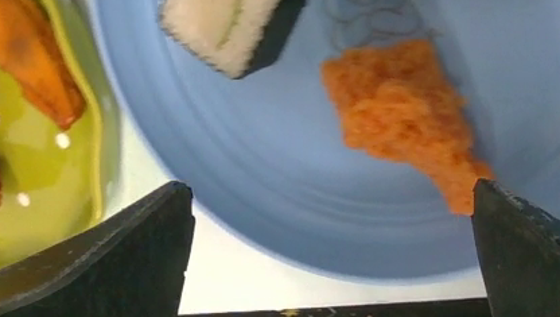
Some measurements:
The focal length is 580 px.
Query: Let me know the depth of point (32,282). Give it in inches.
Result: 3.4 in
Query: Depth estimate for point (93,109), please. Give it in inches.
Result: 9.7 in
Query: Which is the more distant of point (527,266) and point (474,154)?
Result: Point (474,154)
Query: Range to point (279,290)? Give it in inches.
Result: 10.6 in
Query: Work out how far point (353,77) is from the camera's viewpoint. Give it in inches.
Result: 7.0 in
Query: distance from camera to point (183,138)? Give it in inches.
Result: 9.3 in
Query: What's the length of the vector from point (279,290) to point (93,109)? Give it in inches.
Result: 4.4 in
